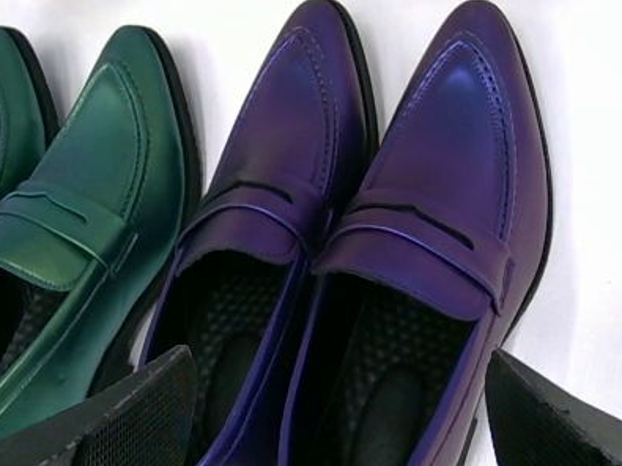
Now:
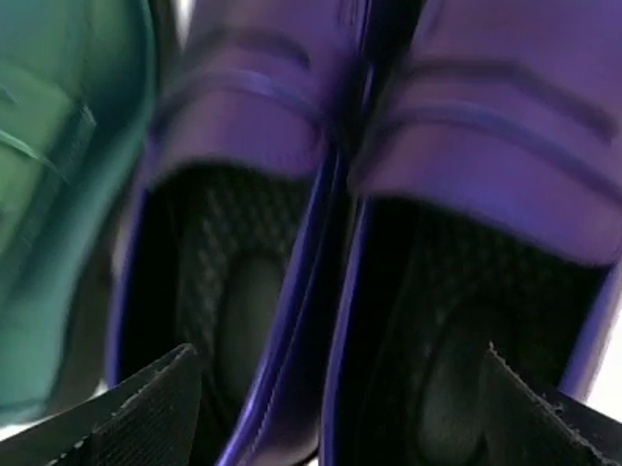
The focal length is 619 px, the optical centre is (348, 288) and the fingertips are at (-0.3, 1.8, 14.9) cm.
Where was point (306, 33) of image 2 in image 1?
[291, 186]
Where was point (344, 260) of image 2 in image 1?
[305, 321]
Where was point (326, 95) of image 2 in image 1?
[302, 222]
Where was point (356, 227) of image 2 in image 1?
[316, 296]
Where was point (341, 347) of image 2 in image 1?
[298, 377]
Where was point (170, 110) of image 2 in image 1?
[196, 227]
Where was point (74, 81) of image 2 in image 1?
[129, 212]
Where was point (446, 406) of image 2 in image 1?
[374, 443]
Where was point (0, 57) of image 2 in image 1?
[79, 193]
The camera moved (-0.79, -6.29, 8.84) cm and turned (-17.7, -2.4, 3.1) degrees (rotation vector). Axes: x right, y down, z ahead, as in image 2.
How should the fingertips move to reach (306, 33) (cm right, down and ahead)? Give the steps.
Same point in image 1: (291, 186)
Lens distortion: small
With the camera's turn undone = (291, 186) rotated by (17.7, 2.4, -3.1) degrees = (301, -24)
Shift in y = -24 − 33 = -57 px
Pixels from centre = -24 − 288 = -312 px
Depth = (focal length × move down − pixels from centre × move ahead) / shift = (619 × (-6.29) − (-312) × 8.84) / (-57) = (-3893.51 − (-2758.08)) / (-57) = -1135.43 / (-57) = 19.9 cm
Right of the camera = (x − centre x) × depth / focal length = (306 − 348) × 19.9 / 619 = -1.4 cm
Down from the camera = (y − centre y) × depth / focal length = (33 − 288) × 19.9 / 619 = -8.2 cm
Offset = (right, down, depth) − fingertips = (-1.4, -8.2, 19.9) − (-0.3, 1.8, 14.9) = (-1.1, -10.0, 5.0) cm
Between the fingers? no
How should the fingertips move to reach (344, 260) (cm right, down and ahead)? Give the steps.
Same point in image 1: (305, 321)
Lens distortion: small
With the camera's turn undone = (305, 321) rotated by (17.7, 2.4, -3.1) degrees = (327, 128)
Shift in y = 128 − 260 = -132 px
Pixels from centre = 128 − 288 = -160 px
Depth = (focal length × move down − pixels from centre × move ahead) / shift = (619 × (-6.29) − (-160) × 8.84) / (-132) = (-3893.51 − (-1414.4)) / (-132) = -2479.11 / (-132) = 18.8 cm
Right of the camera = (x − centre x) × depth / focal length = (344 − 348) × 18.8 / 619 = -0.1 cm
Down from the camera = (y − centre y) × depth / focal length = (260 − 288) × 18.8 / 619 = -0.9 cm
Offset = (right, down, depth) − fingertips = (-0.1, -0.9, 18.8) − (-0.3, 1.8, 14.9) = (0.2, -2.7, 3.9) cm
Between the fingers? no
